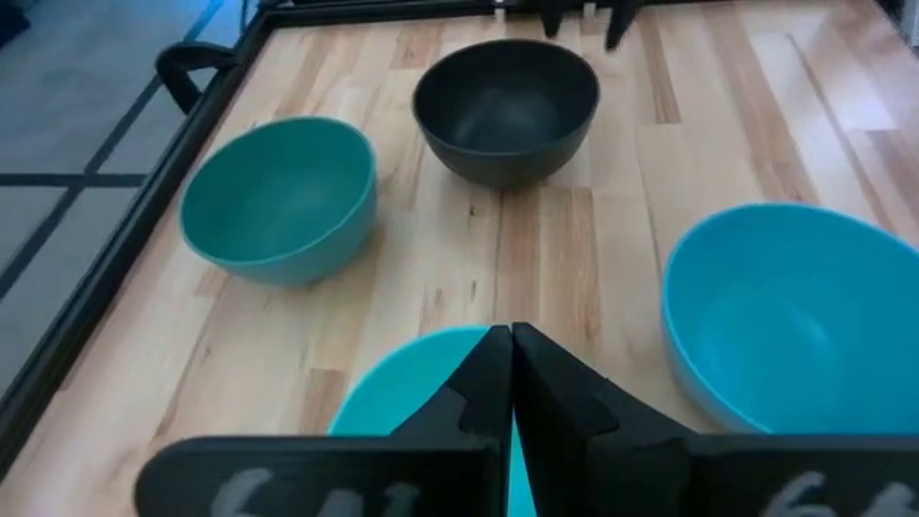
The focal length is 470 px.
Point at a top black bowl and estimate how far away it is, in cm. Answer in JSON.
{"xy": [509, 94], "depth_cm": 43.1}
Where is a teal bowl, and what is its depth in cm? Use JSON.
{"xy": [279, 200], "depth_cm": 40.7}
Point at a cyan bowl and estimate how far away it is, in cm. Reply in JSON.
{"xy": [790, 302], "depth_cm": 30.2}
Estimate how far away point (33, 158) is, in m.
1.983
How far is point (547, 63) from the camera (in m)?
0.405
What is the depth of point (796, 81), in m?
0.457
